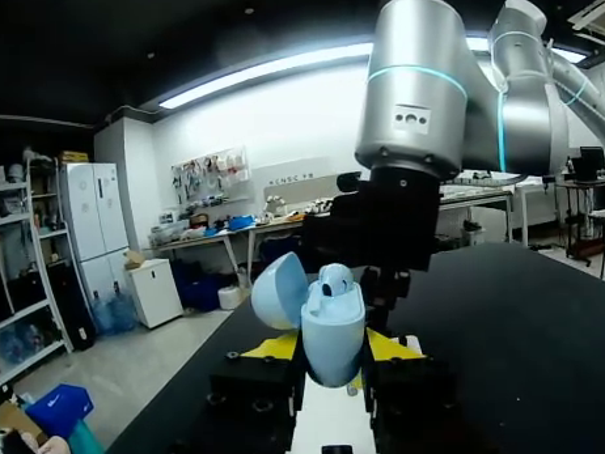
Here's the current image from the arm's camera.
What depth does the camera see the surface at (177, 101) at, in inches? About 117.2 in.
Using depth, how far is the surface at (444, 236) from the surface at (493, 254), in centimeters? About 258.6 cm.
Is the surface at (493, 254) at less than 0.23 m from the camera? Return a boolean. False
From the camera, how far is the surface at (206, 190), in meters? About 3.395 m.
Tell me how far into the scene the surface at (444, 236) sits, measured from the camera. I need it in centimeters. About 285.1 cm.
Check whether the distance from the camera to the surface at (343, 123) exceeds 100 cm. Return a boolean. True
